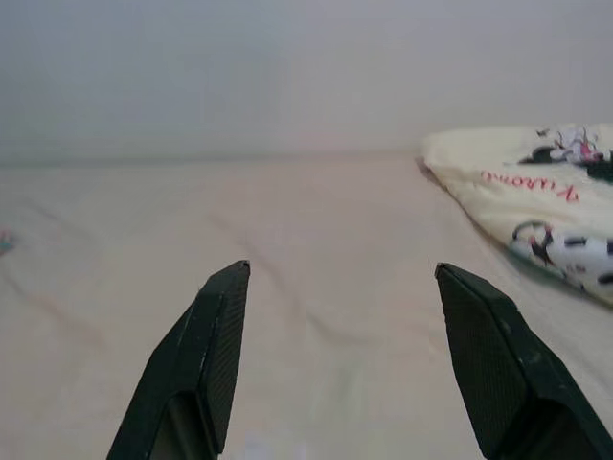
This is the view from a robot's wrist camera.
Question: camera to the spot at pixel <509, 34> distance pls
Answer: I'd estimate 83.6 centimetres.

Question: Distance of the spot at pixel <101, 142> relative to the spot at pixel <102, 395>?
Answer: Straight line: 68.0 centimetres.

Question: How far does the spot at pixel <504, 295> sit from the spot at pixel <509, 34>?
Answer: Estimated: 94.2 centimetres.

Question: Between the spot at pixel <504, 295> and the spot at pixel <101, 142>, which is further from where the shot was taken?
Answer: The spot at pixel <101, 142> is the farther one.

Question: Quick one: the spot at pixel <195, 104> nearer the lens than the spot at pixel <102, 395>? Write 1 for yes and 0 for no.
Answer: 0

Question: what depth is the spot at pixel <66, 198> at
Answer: 78.2 centimetres or so.

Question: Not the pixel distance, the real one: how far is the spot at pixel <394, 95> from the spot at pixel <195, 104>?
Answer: The distance is about 44.5 centimetres.

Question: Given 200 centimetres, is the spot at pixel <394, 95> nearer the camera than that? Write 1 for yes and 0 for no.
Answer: 1

